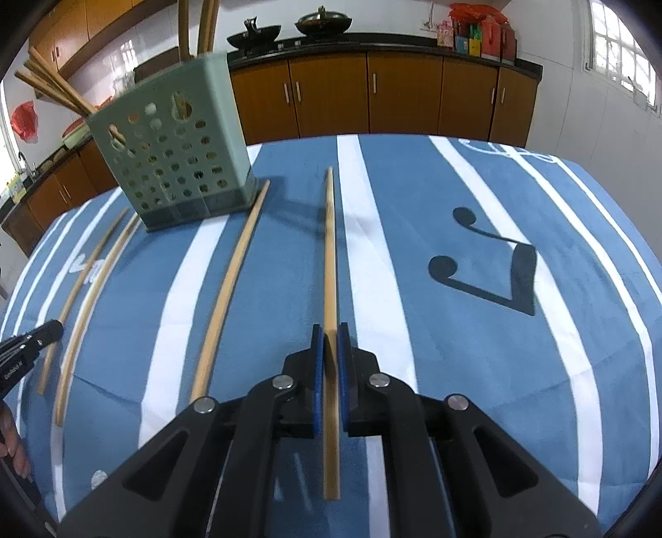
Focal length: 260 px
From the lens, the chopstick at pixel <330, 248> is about 0.175 meters away.
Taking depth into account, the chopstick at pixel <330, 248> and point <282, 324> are 0.062 meters apart.
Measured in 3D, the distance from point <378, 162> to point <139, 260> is 0.269 meters.
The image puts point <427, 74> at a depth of 0.966 meters.
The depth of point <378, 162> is 0.261 meters.
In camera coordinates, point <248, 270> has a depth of 0.172 meters.
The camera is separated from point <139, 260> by 0.194 meters.
